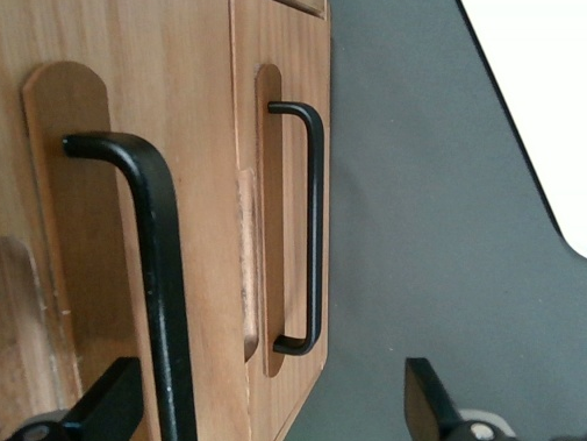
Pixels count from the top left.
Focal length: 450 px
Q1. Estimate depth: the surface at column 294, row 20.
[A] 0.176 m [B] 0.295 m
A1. [B]

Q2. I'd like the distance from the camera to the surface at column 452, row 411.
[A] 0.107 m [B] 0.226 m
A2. [A]

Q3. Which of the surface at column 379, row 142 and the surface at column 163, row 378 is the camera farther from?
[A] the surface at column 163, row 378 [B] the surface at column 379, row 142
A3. [B]

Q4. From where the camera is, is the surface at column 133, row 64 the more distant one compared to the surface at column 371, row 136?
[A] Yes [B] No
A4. [B]

